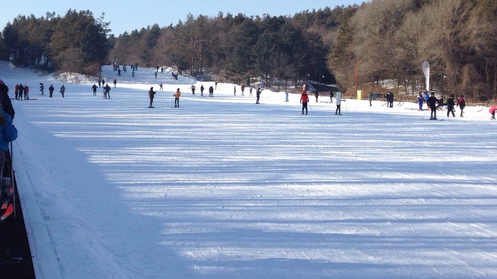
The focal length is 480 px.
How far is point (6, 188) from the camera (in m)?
6.008
